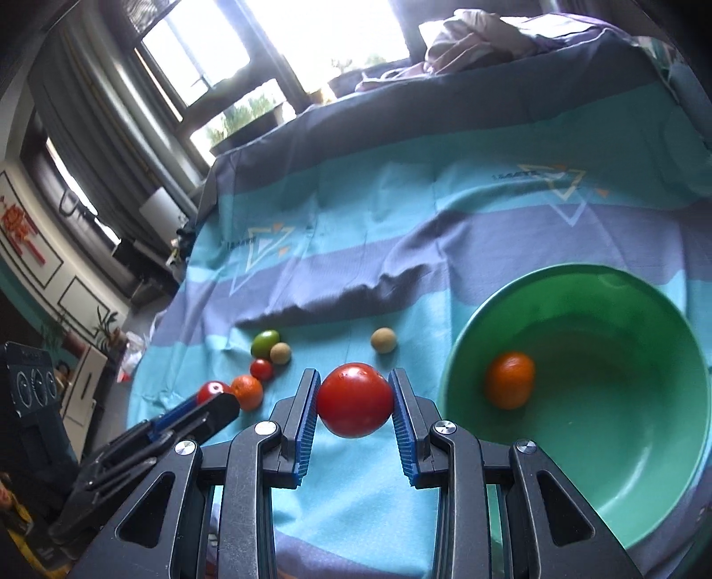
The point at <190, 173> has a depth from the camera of 1.129 meters.
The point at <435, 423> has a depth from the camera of 0.080 meters.
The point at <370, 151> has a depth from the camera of 0.501 meters.
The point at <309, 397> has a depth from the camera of 0.099 meters.
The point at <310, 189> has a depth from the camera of 0.552 meters.
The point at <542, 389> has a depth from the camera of 0.180 meters.
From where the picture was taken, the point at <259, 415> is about 0.292 meters away.
